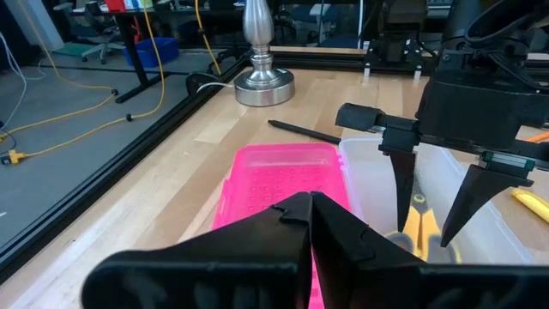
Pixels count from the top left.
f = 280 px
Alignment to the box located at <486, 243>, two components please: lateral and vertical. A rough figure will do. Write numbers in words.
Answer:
Right: nineteen centimetres, then down: twelve centimetres
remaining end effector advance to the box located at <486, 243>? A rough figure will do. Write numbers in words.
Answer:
Thirteen centimetres
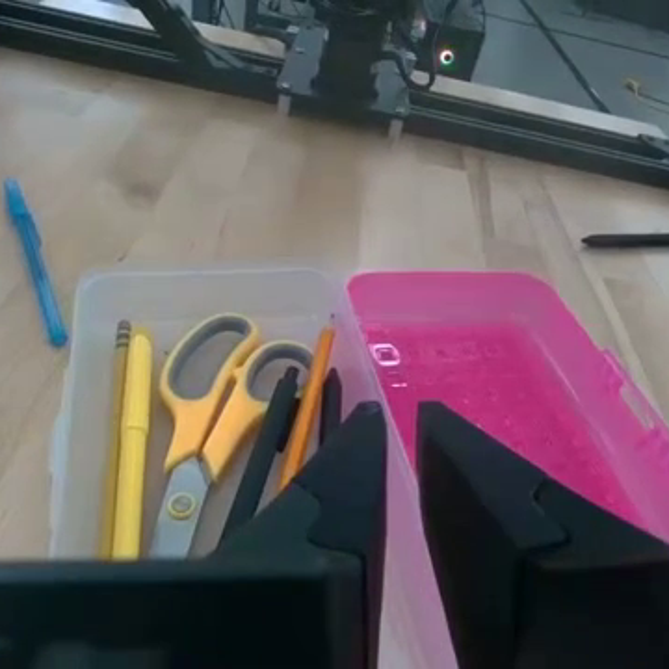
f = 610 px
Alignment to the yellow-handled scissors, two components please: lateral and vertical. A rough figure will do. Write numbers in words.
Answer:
Left: seven centimetres, then down: eight centimetres
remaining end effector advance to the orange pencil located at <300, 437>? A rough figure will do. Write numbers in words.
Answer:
Fourteen centimetres
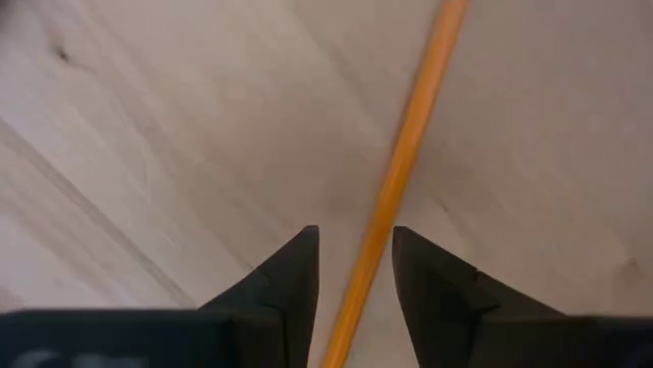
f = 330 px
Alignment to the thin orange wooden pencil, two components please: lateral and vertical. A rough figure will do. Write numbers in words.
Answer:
Right: two centimetres, then up: three centimetres
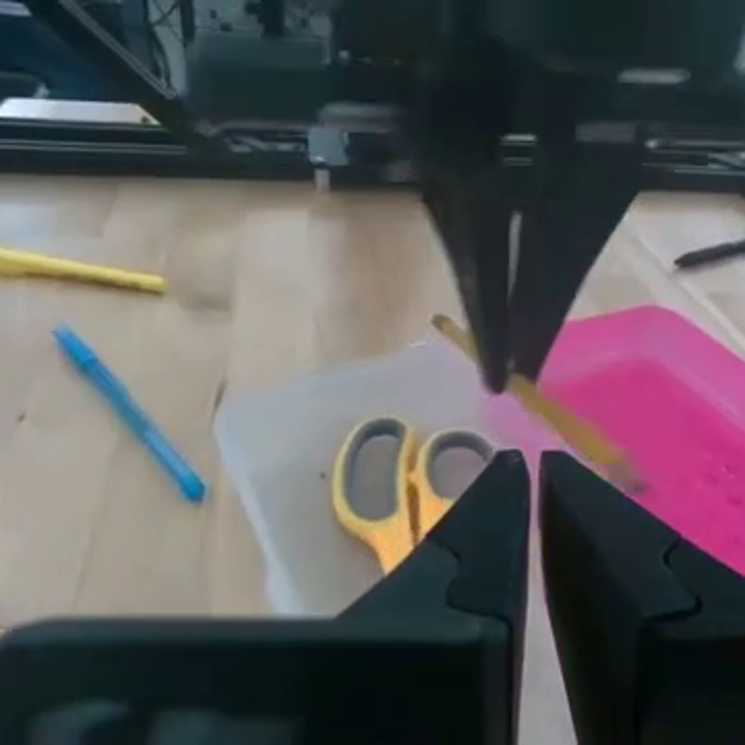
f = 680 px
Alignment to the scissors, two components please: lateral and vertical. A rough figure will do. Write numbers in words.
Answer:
Left: four centimetres, then down: ten centimetres
